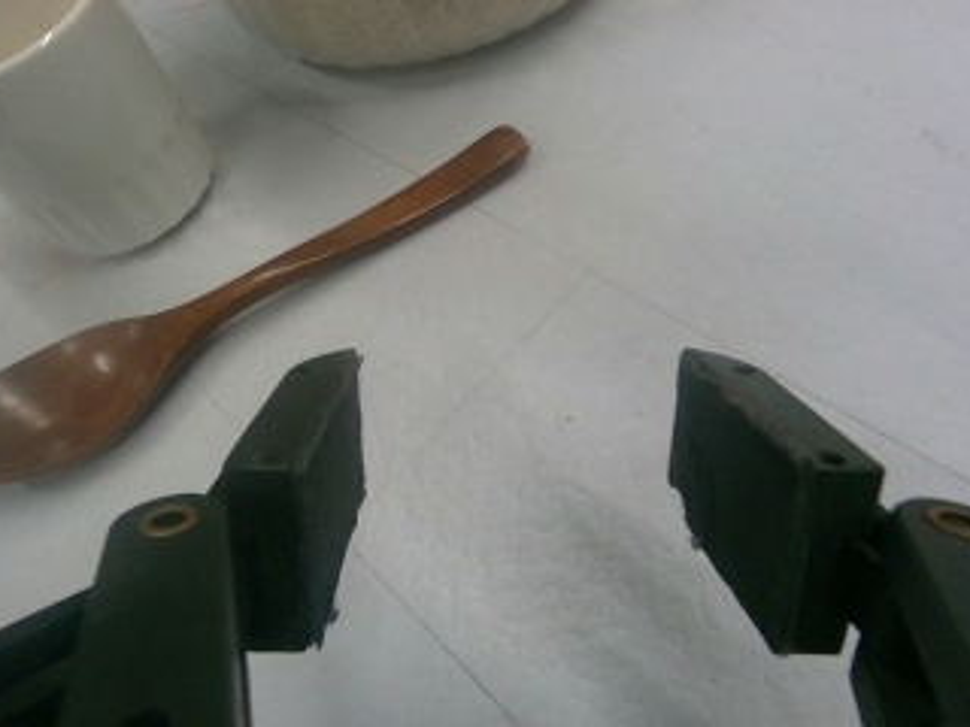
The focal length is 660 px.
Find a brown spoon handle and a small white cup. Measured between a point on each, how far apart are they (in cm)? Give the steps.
Brown spoon handle: pixel (495, 156), depth: about 19.9 cm
Small white cup: pixel (28, 80), depth: about 16.5 cm
Gap across the image: about 12.0 cm
Depth gap = 19.9 - 16.5 = 3.4 cm
Distance = sqrt(gap across the image^2 + depth gap^2) = sqrt(12.0^2 + 3.4^2) = 12.5 cm
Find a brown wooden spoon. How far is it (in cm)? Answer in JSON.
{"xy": [56, 407], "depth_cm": 17.9}
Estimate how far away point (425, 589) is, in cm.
14.1
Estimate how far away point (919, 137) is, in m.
0.18
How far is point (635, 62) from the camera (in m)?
0.22
